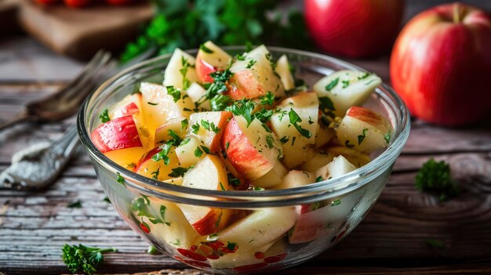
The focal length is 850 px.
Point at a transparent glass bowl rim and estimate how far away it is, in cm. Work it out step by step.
Position in the image: (263, 194)
Edge pixels: (89, 152), (401, 150)
Span in the image = √((401 − 89)² + (152 − 150)²) = 312 px
Actual span ≈ 17.0 cm
Depth = focal length × actual span / span in the image = 850 × 17.0 / 312 = 46.3 cm
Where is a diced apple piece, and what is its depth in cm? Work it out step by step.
Position in the image: (207, 181)
Edge pixels: (206, 234), (209, 154)
Span in the image = √((209 − 206)² + (234 − 154)²) = 80 px
Actual span ≈ 4.4 cm
Depth = focal length × actual span / span in the image = 850 × 4.4 / 80 = 46.8 cm
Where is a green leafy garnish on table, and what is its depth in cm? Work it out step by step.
Position in the image: (437, 179)
Edge pixels: (420, 168), (457, 194)
Span in the image = √((457 − 420)² + (194 − 168)²) = 45 px
Actual span ≈ 3.2 cm
Depth = focal length × actual span / span in the image = 850 × 3.2 / 45 = 60.4 cm
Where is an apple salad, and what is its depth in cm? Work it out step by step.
Position in the image: (239, 150)
Edge pixels: (107, 157), (390, 126)
Span in the image = √((390 − 107)² + (157 − 126)²) = 285 px
Actual span ≈ 16.8 cm
Depth = focal length × actual span / span in the image = 850 × 16.8 / 285 = 50.1 cm
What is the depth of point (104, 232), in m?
0.57
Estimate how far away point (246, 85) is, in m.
0.53
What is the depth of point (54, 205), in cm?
59.7
